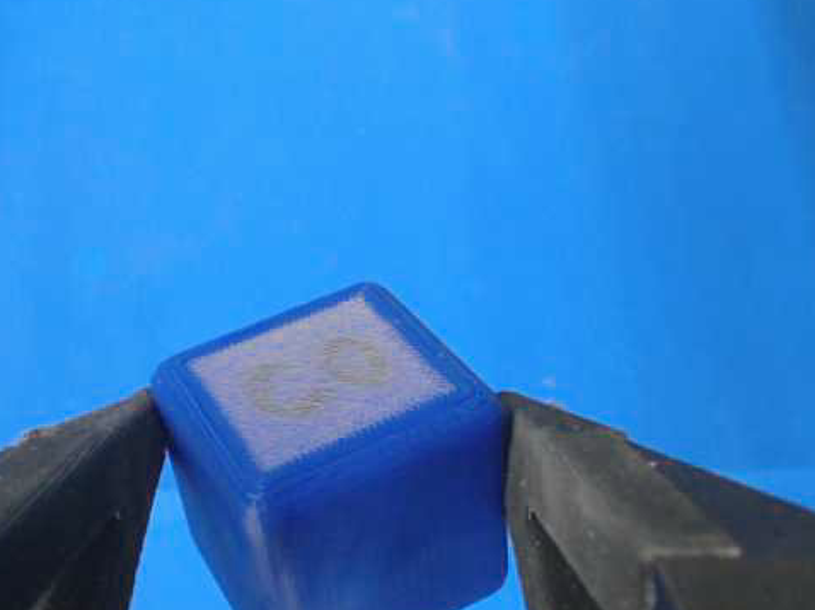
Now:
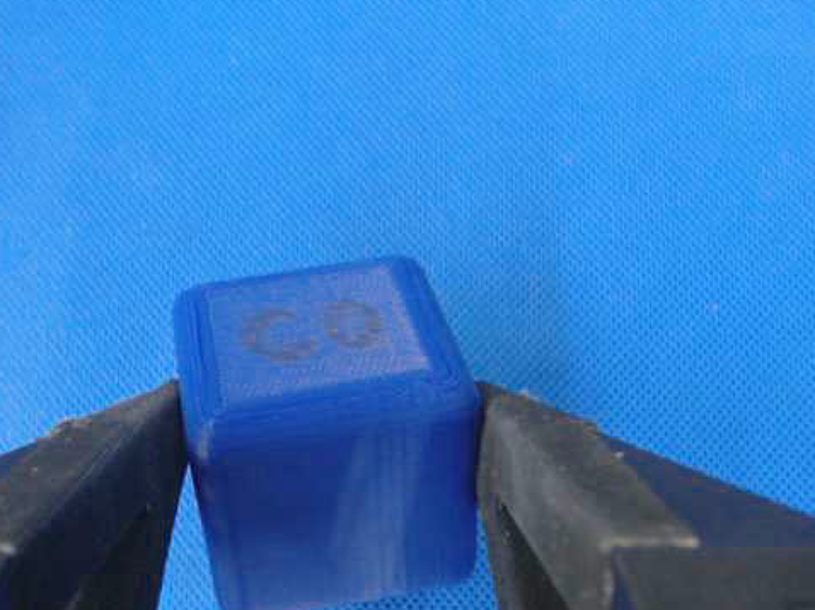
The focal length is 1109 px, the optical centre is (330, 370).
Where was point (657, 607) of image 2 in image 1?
on the gripper
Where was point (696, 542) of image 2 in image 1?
on the gripper
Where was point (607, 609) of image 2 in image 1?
on the gripper
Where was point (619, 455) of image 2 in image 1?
on the gripper
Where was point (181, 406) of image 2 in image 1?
on the gripper
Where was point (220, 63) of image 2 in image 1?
out of view
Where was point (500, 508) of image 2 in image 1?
on the gripper
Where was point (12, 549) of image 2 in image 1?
on the gripper
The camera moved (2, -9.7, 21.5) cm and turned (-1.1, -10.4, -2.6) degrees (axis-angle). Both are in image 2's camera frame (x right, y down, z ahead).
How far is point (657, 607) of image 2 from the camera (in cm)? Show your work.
Match in image 1: it moves with the camera, so can't triangulate
Depth by eye ≈ 8.5 cm
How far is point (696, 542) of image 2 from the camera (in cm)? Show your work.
Match in image 1: it moves with the camera, so can't triangulate
Depth by eye ≈ 9.4 cm
